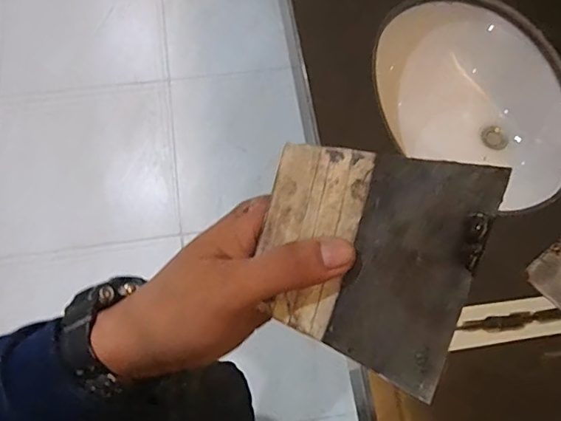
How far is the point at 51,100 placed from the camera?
179.4 centimetres

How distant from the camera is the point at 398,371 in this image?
0.228m

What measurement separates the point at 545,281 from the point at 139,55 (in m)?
1.876

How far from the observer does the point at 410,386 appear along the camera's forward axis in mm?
227

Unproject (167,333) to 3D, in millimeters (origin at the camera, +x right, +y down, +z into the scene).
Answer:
(-53, 58, 226)

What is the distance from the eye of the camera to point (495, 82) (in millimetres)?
932

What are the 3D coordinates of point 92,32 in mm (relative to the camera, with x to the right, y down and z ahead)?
(-741, -703, 1895)

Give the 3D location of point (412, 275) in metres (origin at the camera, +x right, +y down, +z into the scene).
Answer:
(0.061, 0.030, 0.222)

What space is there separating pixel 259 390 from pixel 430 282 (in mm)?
1254

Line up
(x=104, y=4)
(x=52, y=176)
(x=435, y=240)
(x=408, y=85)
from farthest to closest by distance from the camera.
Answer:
(x=104, y=4), (x=52, y=176), (x=408, y=85), (x=435, y=240)

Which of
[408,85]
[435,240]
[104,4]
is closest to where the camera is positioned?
[435,240]

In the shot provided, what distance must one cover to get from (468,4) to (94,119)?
134.8cm

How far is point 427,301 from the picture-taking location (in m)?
0.221

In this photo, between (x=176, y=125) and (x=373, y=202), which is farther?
(x=176, y=125)

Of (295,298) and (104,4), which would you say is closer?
(295,298)

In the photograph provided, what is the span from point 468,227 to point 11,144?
6.198 ft

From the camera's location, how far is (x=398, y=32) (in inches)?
35.53

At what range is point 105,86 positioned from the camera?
1.799 meters

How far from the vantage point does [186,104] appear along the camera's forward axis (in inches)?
69.78

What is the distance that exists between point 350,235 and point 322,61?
0.766m

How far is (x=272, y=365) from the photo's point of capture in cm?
138.2

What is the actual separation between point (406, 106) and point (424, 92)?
44mm

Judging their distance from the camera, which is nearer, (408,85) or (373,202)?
(373,202)
